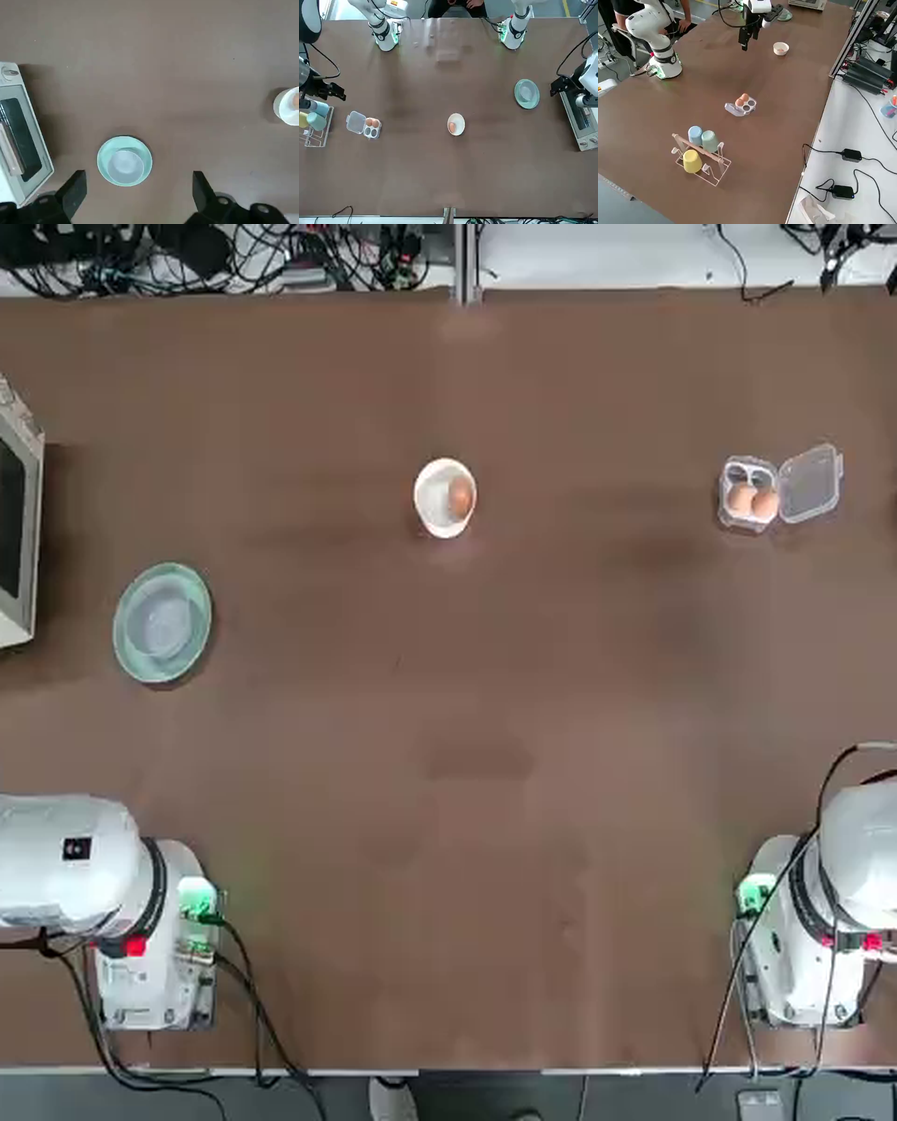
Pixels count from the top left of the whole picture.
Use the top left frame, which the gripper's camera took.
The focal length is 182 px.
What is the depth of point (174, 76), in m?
0.563
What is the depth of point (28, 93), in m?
0.577
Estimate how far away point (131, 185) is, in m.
0.646
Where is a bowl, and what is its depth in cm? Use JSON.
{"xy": [287, 106], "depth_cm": 56.2}
